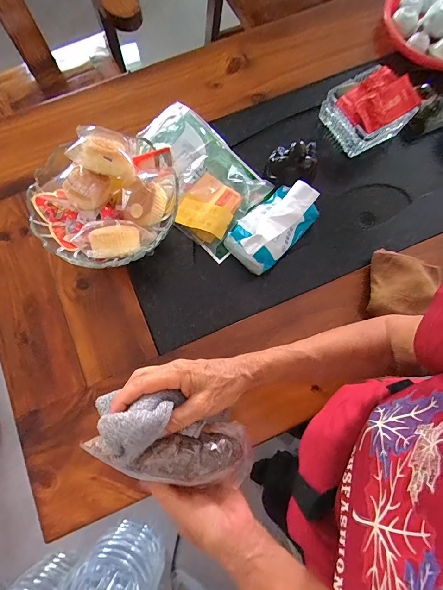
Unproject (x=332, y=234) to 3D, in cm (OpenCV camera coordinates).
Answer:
(21.3, -11.7, 63.7)

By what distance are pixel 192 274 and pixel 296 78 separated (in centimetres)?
66.4

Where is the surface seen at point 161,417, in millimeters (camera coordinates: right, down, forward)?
(-55, 111, 300)

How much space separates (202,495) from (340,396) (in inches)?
9.49

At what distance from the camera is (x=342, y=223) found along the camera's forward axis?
634 mm

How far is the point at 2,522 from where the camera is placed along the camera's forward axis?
3.721 feet

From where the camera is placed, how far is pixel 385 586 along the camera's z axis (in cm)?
24.6

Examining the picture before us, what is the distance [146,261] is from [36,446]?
342 millimetres

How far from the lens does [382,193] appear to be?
0.651m

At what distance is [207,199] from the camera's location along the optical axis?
59.2 cm

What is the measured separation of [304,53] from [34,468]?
976 mm

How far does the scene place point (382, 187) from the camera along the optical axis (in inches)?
25.68

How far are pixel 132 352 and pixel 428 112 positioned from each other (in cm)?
70.9

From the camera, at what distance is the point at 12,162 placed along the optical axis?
61.5 cm

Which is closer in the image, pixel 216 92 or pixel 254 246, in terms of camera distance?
pixel 254 246

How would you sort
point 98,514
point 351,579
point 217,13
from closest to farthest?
point 351,579 → point 98,514 → point 217,13

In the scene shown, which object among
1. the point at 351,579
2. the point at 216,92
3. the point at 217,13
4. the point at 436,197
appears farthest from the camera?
the point at 217,13

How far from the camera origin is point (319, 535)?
39.8cm

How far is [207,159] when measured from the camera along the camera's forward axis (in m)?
0.615

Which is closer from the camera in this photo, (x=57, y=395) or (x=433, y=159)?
(x=57, y=395)

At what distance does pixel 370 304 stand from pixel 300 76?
67.9 cm

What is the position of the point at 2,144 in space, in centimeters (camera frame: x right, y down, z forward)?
(-41.2, -28.3, 62.4)
